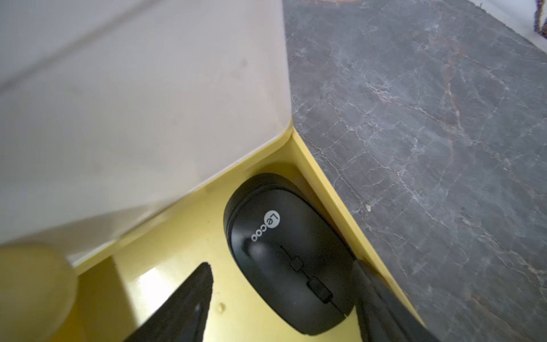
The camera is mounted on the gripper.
Centering the tool tip on the black oval mouse marked Lecoo calls for a sideways translation of 0.009m to the right.
Counting only the direction the gripper points, the black oval mouse marked Lecoo is ahead of the jaw tips by 0.014m.
